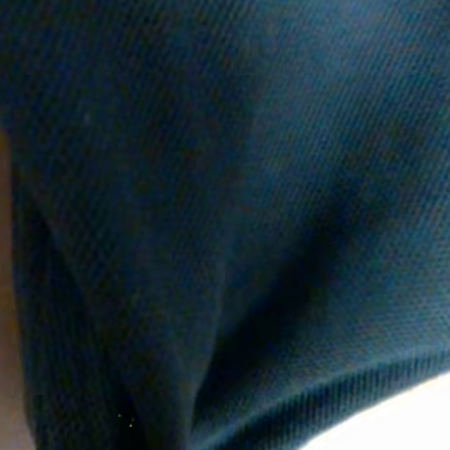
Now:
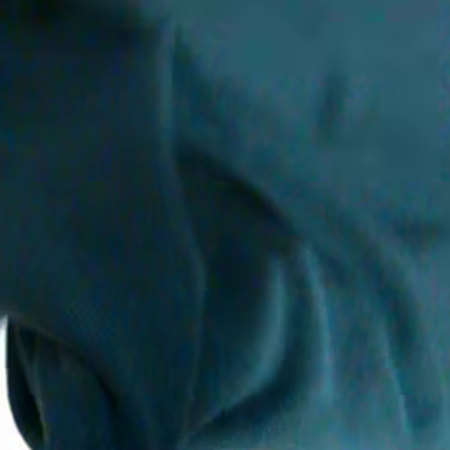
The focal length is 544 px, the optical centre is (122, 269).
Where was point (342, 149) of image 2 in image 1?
out of view
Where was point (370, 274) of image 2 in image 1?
out of view
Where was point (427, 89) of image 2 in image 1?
out of view
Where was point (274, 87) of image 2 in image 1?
out of view
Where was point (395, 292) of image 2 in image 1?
out of view
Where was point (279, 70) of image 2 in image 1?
out of view
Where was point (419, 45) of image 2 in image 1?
out of view
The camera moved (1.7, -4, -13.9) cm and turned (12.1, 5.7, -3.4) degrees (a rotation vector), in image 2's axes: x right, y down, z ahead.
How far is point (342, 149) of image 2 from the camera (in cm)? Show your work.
In image 1: out of view, so can't triangulate
Depth ≈ 23.0 cm
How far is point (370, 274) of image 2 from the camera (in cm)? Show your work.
In image 1: out of view, so can't triangulate
Depth ≈ 22.8 cm
